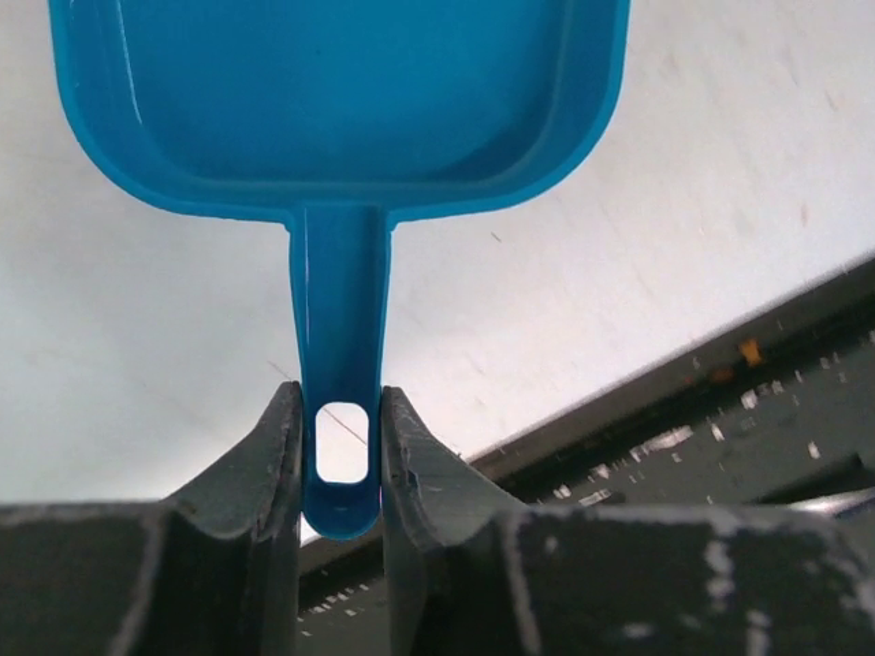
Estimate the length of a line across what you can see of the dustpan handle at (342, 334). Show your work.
True size ≈ 7.6 cm
Edges: (338, 204), (349, 537)
Size in pixels = √((349 - 338)² + (537 - 204)²) = 333 px
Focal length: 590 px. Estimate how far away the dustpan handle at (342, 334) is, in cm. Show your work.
Distance = focal length × true size / size in pixels = 590 × 7.6 / 333 = 13.5 cm
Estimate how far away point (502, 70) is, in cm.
13.4
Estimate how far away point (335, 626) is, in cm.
24.6
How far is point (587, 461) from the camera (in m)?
0.235
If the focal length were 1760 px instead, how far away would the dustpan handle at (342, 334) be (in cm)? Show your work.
Distance = focal length × true size / size in pixels = 1760 × 7.6 / 333 = 40.2 cm
